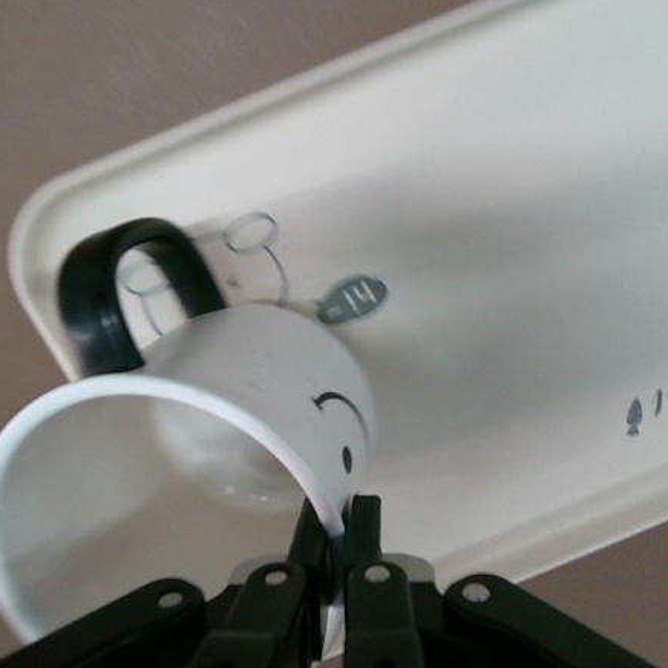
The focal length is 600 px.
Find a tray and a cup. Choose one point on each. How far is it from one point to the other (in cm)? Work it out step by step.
Tray: at (567, 204), depth ≈ 22.7 cm
Cup: at (172, 461), depth ≈ 21.3 cm
Offset in the image plane ≈ 17.5 cm
Depth offset = 22.7 - 21.3 = 1.4 cm
Distance = sqrt(offset in the image plane^2 + depth offset^2) = sqrt(17.5^2 + 1.4^2) = 17.6 cm
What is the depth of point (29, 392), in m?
0.22
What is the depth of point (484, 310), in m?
0.23
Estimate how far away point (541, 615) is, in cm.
10.3
